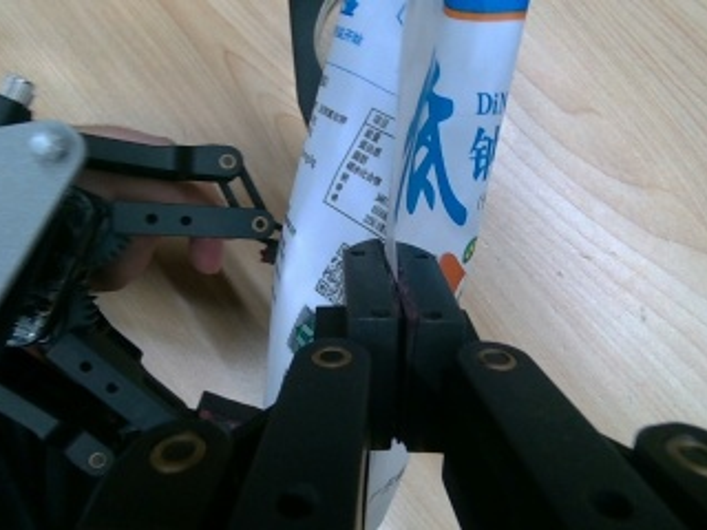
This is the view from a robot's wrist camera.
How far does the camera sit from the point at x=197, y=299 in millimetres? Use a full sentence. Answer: Along the camera's viewing axis, the point at x=197, y=299 is 249 millimeters out.
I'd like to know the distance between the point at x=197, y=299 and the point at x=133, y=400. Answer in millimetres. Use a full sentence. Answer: The point at x=197, y=299 and the point at x=133, y=400 are 101 millimeters apart.
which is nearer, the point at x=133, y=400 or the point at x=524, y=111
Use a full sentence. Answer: Of the point at x=133, y=400 and the point at x=524, y=111, the camera is closer to the point at x=133, y=400.
